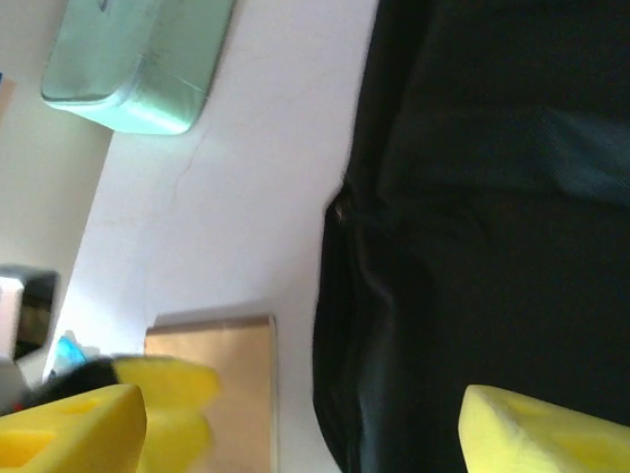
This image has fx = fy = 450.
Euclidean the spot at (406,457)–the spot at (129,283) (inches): 16.0
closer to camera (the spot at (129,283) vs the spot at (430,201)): spot at (430,201)
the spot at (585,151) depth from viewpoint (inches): 7.1
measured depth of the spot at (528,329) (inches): 7.6
